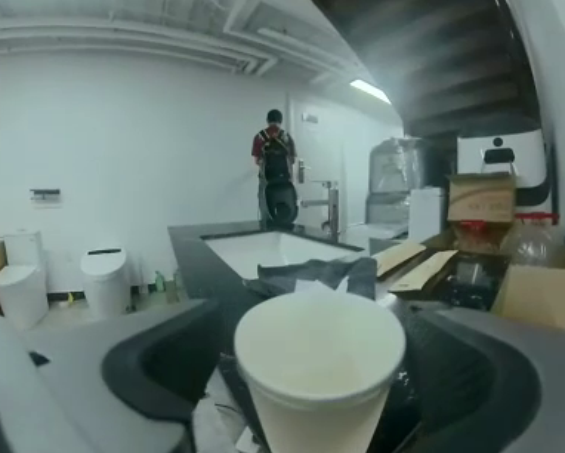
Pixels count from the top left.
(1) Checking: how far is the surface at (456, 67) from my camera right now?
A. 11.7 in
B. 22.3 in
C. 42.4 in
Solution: C
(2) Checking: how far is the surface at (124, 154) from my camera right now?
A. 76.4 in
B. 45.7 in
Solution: A
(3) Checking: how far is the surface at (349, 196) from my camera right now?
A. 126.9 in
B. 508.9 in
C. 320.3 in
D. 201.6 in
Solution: A
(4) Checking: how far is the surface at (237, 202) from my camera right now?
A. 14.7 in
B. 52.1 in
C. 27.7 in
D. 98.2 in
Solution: D
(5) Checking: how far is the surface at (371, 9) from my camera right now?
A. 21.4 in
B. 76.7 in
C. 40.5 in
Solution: C
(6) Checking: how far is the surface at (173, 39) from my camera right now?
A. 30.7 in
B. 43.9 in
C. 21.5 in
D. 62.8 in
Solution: D
